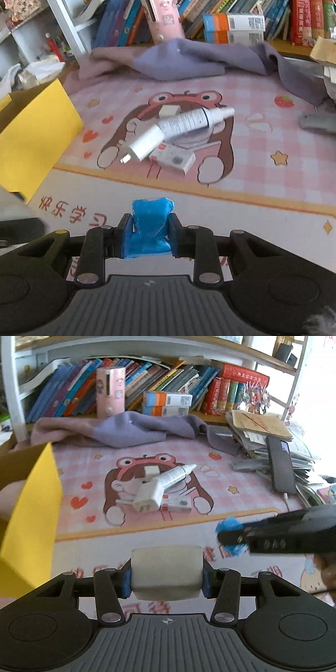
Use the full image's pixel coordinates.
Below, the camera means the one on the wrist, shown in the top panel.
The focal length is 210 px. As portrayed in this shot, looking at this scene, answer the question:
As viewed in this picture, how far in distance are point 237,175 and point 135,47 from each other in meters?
0.419

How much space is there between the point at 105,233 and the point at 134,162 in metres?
0.209

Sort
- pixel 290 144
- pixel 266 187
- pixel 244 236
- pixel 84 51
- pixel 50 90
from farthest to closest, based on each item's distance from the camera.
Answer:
1. pixel 84 51
2. pixel 50 90
3. pixel 290 144
4. pixel 266 187
5. pixel 244 236

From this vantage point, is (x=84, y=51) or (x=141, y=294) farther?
(x=84, y=51)

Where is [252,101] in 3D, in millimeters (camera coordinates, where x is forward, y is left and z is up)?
(330, -151, 117)

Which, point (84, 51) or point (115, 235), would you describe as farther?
point (84, 51)

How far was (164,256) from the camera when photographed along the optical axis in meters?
0.201

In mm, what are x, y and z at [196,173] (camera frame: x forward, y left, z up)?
(260, -36, -7)

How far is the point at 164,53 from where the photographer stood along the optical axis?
0.394m

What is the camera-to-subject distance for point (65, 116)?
0.339 m

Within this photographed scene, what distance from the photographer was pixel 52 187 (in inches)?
11.78

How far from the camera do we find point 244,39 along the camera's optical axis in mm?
395

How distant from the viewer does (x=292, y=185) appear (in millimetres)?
218

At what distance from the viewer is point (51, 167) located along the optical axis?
32.9cm

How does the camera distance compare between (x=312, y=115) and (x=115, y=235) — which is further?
(x=312, y=115)

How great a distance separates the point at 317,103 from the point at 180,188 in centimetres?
29.9

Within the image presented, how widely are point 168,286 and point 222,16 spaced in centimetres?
50.2

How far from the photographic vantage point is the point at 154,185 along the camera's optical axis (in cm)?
26.2

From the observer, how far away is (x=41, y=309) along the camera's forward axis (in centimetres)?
3.7

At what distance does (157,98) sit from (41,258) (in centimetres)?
37.6

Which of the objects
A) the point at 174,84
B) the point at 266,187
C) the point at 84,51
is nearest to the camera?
the point at 266,187

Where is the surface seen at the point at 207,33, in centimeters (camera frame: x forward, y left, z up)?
(41.3, -10.1, 31.7)

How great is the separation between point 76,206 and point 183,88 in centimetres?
29.6
